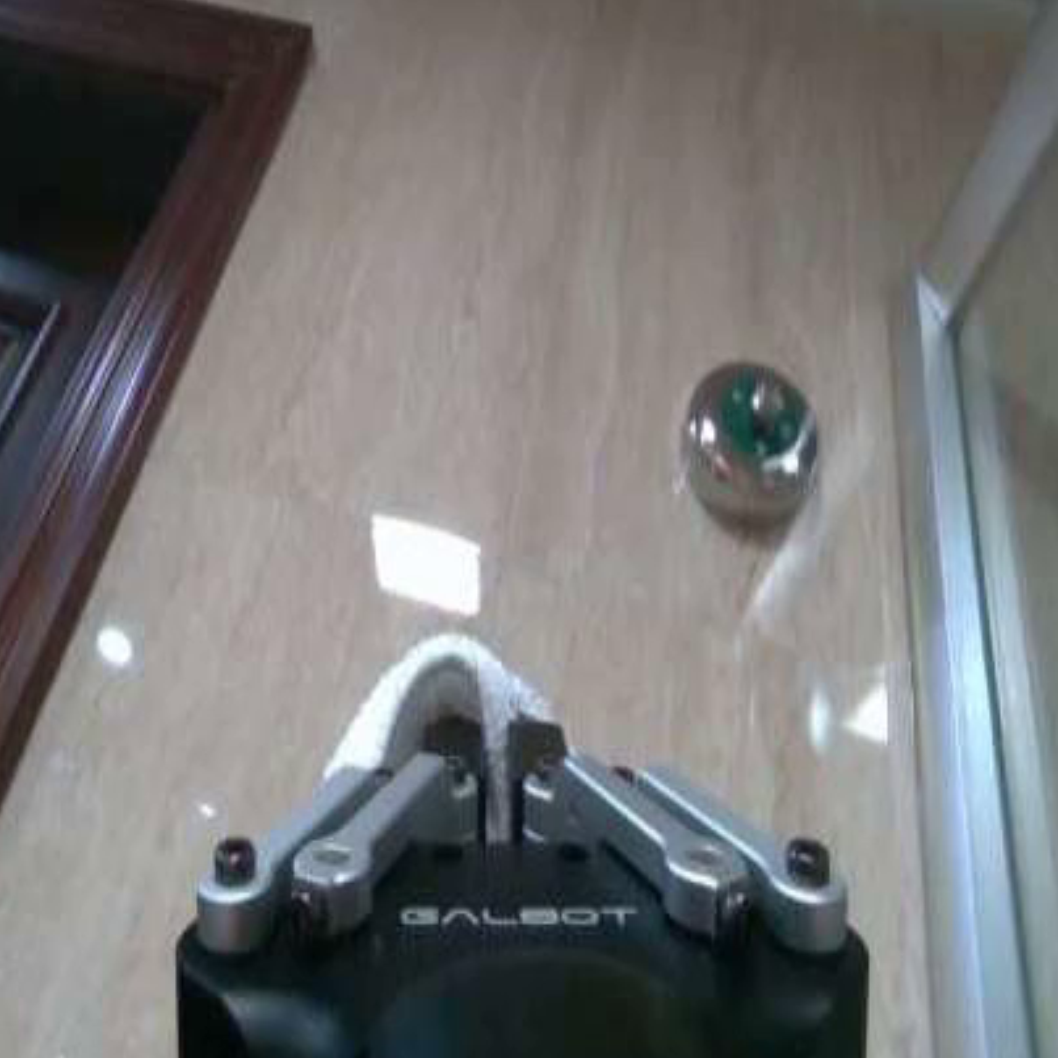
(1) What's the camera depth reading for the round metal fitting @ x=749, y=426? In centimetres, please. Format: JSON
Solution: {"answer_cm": 56.2}
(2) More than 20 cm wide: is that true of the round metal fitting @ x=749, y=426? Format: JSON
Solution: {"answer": false}
